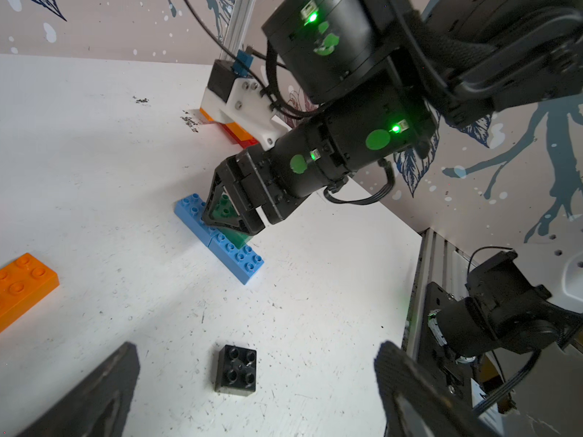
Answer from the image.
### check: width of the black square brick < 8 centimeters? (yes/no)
yes

